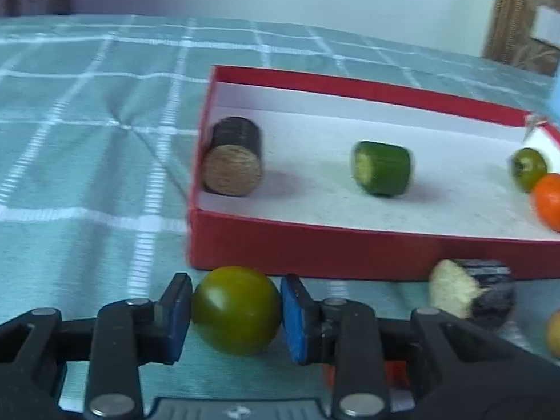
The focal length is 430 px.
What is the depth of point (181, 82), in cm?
37.7
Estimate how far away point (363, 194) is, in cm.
25.3
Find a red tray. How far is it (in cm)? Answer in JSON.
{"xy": [299, 198], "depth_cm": 24.2}
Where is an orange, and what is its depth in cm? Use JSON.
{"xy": [559, 203], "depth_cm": 23.0}
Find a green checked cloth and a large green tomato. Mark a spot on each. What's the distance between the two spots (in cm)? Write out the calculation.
Green checked cloth: pixel (7, 167), depth ~ 23.9 cm
Large green tomato: pixel (235, 303), depth ~ 13.5 cm
Difference in the image plane ~ 15.1 cm
Depth difference = 23.9 - 13.5 = 10.4 cm
Straight-line distance = sqrt(difference in the image plane**2 + depth difference**2) = sqrt(15.1**2 + 10.4**2) = 18.3 cm
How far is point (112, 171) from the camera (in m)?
0.25
